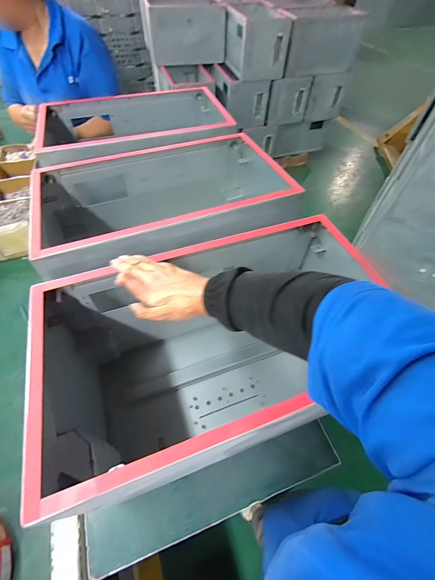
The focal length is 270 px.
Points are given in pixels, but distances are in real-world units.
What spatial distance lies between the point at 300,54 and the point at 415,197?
1.40 m

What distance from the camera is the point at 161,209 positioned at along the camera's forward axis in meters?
0.79

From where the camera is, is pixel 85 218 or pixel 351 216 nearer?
pixel 85 218

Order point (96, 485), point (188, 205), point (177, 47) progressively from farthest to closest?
1. point (177, 47)
2. point (188, 205)
3. point (96, 485)

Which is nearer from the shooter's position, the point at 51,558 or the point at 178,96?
the point at 51,558

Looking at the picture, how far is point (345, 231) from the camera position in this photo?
2.29 meters

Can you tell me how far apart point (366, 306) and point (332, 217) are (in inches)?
91.83

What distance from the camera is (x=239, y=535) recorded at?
1.01 metres

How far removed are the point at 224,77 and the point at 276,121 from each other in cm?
46.6

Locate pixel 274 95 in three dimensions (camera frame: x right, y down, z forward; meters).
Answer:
(0.385, -1.327, 1.834)

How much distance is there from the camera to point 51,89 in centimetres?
85.3

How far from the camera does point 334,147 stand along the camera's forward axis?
234.2 cm

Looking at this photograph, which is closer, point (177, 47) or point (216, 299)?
point (216, 299)

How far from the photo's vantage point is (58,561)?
0.47 m

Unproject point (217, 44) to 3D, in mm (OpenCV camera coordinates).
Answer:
(1, -1620, 1778)

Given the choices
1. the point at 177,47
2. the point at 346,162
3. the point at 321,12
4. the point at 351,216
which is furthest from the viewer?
the point at 346,162

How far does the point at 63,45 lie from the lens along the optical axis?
771mm

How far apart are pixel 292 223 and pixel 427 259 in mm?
840

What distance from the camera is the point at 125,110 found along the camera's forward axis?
86.8 cm

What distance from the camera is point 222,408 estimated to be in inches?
24.24

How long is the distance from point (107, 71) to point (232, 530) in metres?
1.67

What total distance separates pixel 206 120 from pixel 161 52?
1331mm

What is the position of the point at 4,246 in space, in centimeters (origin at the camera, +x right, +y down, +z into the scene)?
(-65.2, -13.4, 82.4)
